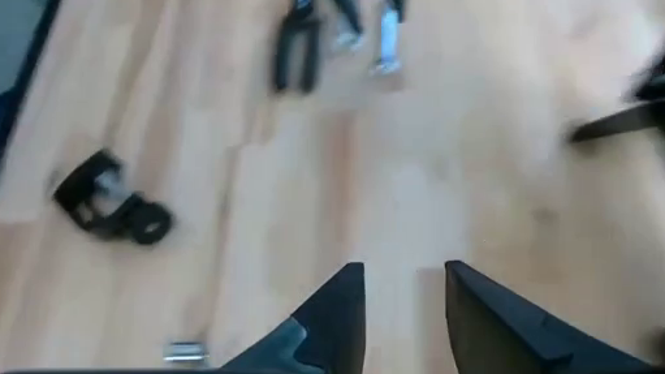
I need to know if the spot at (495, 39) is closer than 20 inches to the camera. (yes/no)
Yes
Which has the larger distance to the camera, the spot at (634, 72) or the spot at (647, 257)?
spot at (634, 72)
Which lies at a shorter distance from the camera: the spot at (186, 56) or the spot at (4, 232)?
spot at (4, 232)
